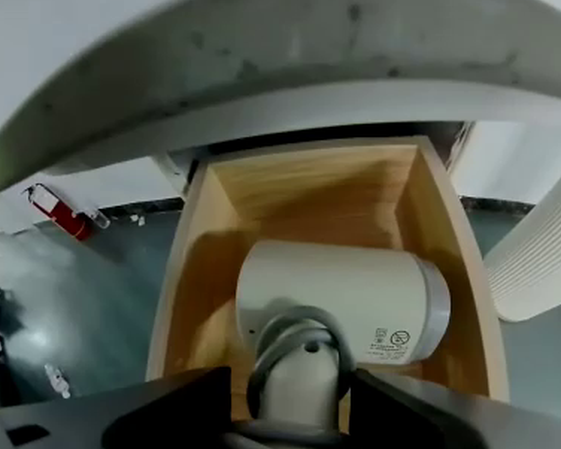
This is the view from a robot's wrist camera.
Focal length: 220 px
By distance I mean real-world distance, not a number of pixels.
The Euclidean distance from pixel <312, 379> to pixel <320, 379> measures 0.1 in.
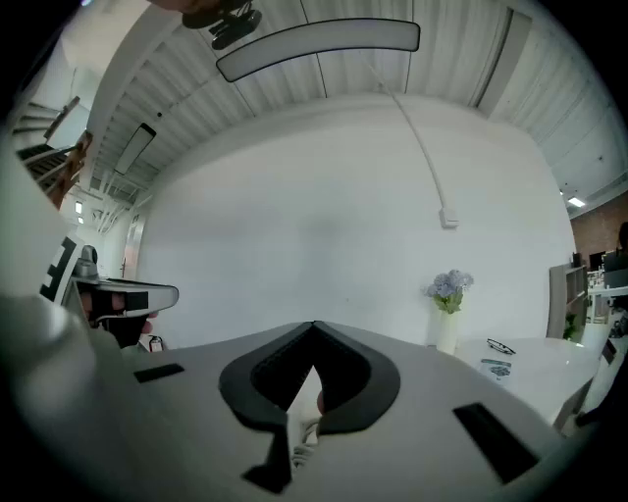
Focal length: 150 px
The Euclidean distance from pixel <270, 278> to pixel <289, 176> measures 23.4 in.
